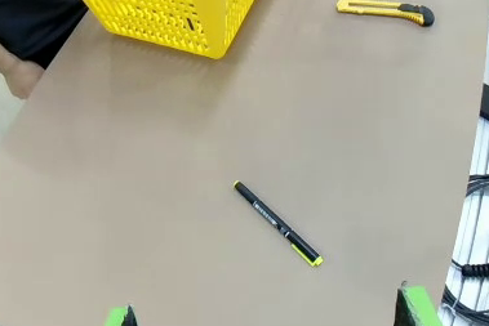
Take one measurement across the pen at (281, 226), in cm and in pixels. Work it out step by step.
True span ≈ 13.2 cm
Edges: (237, 182), (319, 264)
Span in the image = √((319 - 237)² + (264 - 182)²) = 116 px
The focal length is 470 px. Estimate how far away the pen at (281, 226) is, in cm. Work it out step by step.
Depth = focal length × true span / span in the image = 470 × 13.2 / 116 = 53.5 cm
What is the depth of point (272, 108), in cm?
58.3
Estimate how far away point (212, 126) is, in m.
0.579
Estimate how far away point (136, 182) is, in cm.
55.5
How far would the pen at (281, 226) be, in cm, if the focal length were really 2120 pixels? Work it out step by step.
Depth = focal length × true span / span in the image = 2120 × 13.2 / 116 = 241.2 cm
